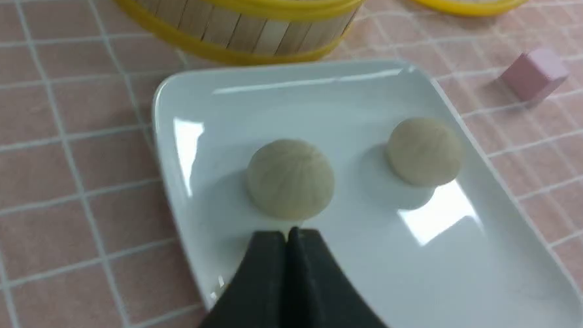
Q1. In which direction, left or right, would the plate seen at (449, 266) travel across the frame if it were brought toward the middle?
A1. left

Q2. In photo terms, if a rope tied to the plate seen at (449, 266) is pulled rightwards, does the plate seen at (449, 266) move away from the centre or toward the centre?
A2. away from the centre

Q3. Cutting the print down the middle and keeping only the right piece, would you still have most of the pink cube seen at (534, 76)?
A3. yes

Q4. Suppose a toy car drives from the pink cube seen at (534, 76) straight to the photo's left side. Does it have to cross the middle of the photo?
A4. yes

